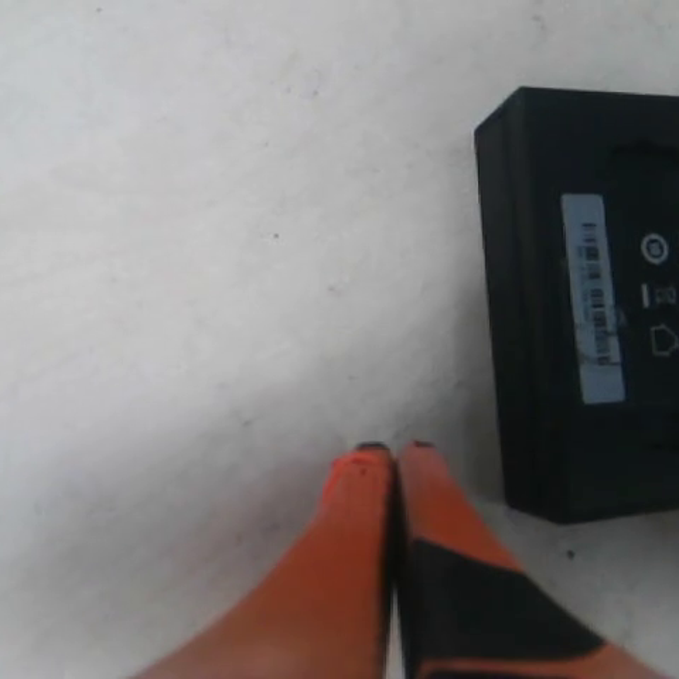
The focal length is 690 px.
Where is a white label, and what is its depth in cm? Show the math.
Location: (603, 385)
Edges: (580, 194), (604, 402)
Span in the image = sqrt((604 - 580)**2 + (402 - 194)**2) = 209 px
Physical span ~ 3.9 cm
Depth = focal length * physical span / span in the image = 690 * 3.9 / 209 = 12.9 cm
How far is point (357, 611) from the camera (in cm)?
6.9
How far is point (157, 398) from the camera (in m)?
0.131
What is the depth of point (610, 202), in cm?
13.4
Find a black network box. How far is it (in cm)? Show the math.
Location: (640, 402)
Edges: (611, 93), (651, 510)
Span in the image = sqrt((651 - 611)**2 + (510 - 93)**2) = 419 px
Physical span ~ 8.0 cm
Depth = focal length * physical span / span in the image = 690 * 8.0 / 419 = 13.2 cm
